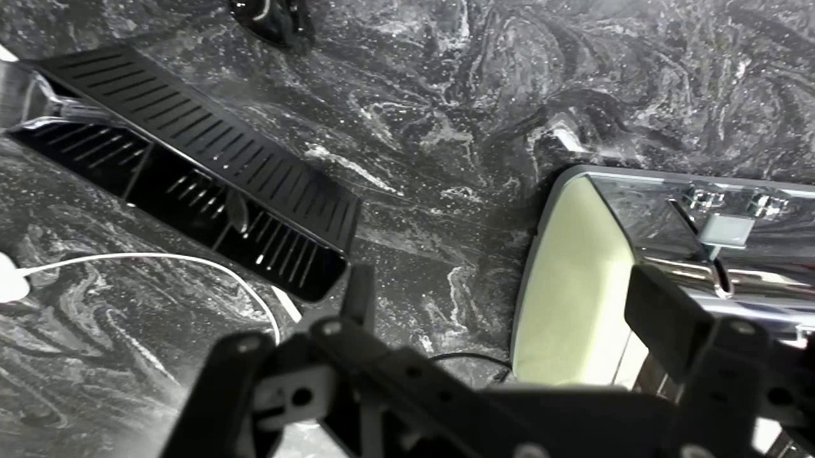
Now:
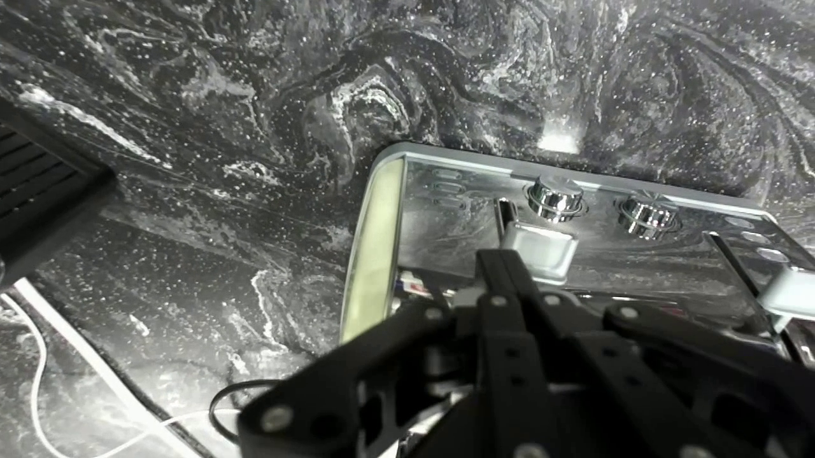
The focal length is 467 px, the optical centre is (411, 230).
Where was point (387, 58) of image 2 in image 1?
[570, 108]
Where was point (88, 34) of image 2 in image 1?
[363, 108]
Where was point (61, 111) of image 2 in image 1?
[332, 160]
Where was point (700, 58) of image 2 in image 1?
[797, 90]
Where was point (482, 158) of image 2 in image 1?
[638, 172]
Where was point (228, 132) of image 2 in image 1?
[448, 167]
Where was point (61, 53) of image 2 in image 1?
[341, 122]
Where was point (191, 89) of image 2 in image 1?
[428, 139]
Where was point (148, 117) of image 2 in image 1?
[393, 160]
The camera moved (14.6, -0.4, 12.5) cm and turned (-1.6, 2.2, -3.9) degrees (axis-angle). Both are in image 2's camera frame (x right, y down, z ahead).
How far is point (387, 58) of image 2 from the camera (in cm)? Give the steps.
Match in image 1: (570, 108)
Lens distortion: small
Without the rotation = (570, 108) rotated by (1.6, -2.2, 3.9) degrees = (560, 106)
Disparity in x = 560 - 387 = 173 px
Pixels from centre = 560 - 411 = 149 px
Depth = (focal length × move right - pixels from centre × move ahead) / disparity = (467 × 14.6 - 149 × 12.5) / 173 = (6818.2 - 1862.5) / 173 = 4955.7 / 173 = 28.6 cm
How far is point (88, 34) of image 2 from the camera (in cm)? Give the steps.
Match in image 1: (363, 108)
Lens distortion: small
Without the rotation = (363, 108) rotated by (1.6, -2.2, 3.9) degrees = (353, 90)
Disparity in x = 353 - 88 = 265 px
Pixels from centre = 353 - 411 = -58 px
Depth = (focal length × move right - pixels from centre × move ahead) / disparity = (467 × 14.6 - (-58) × 12.5) / 265 = (6818.2 - (-725)) / 265 = 7543.2 / 265 = 28.5 cm
